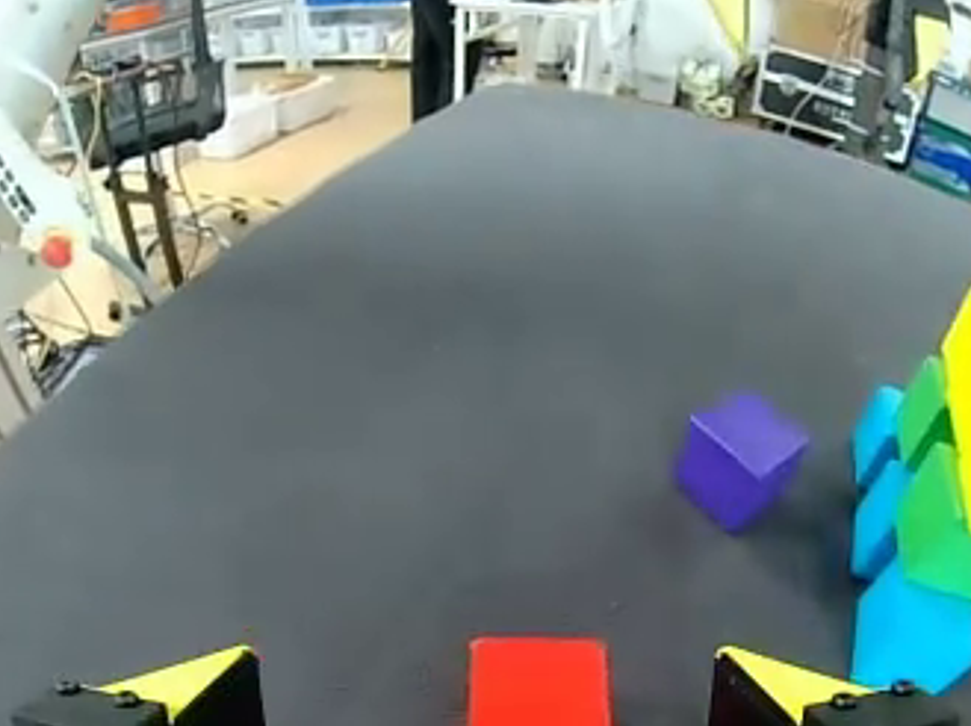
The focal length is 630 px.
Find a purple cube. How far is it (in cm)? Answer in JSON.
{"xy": [742, 447], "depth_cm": 18.4}
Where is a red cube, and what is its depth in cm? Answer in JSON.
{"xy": [538, 689], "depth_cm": 12.6}
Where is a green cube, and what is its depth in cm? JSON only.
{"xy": [940, 550], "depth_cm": 13.4}
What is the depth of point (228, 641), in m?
0.16
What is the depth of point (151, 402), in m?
0.23
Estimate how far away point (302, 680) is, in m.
0.15
